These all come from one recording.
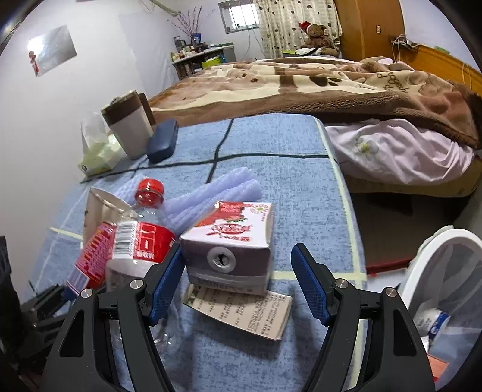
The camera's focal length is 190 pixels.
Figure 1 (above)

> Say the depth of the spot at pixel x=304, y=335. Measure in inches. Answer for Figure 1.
4 inches
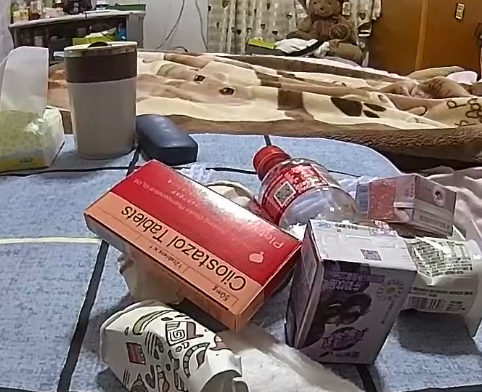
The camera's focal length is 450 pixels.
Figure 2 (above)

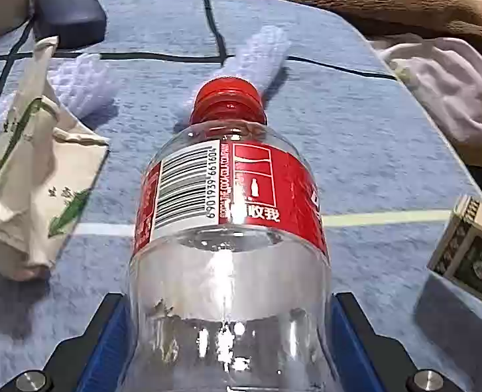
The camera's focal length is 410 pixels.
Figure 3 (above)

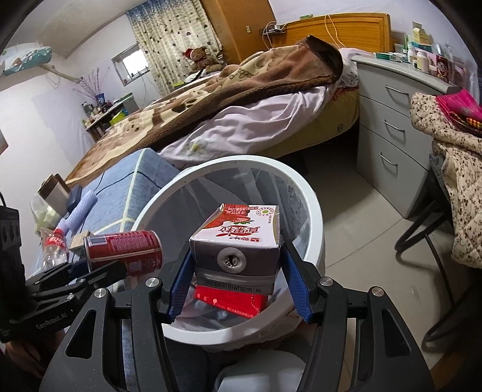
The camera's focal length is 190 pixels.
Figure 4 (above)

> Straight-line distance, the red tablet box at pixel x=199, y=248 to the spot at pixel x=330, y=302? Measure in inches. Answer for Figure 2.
3 inches
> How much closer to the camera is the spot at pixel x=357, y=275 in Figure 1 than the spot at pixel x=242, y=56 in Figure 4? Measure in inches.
55 inches
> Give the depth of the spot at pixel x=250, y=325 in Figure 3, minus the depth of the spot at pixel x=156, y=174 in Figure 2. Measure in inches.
-7 inches
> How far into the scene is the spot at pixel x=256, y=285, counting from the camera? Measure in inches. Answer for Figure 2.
9 inches
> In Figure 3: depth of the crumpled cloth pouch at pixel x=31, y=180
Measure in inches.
5 inches
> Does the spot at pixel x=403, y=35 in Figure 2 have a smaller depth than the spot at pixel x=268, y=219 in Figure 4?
No
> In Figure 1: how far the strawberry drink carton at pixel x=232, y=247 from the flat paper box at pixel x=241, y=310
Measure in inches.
2 inches
